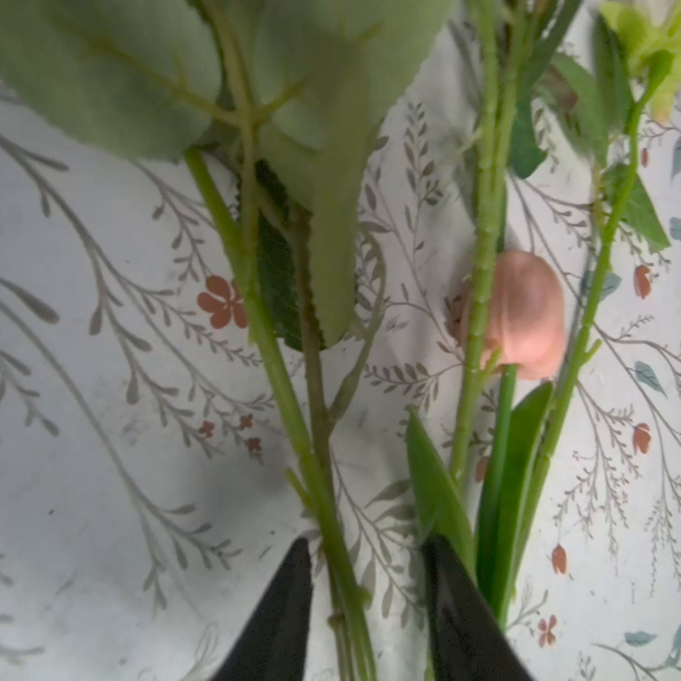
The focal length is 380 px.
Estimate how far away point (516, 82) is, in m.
0.134
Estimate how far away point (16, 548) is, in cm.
8.6
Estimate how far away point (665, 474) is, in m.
0.198
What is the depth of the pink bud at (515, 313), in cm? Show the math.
True span ≈ 2.4 cm
Edge pixels: (489, 310), (563, 321)
Apparent span = √((563 - 489)² + (321 - 310)²) = 75 px
Depth = focal length · true span / apparent span = 380 · 2.4 / 75 = 12.2 cm
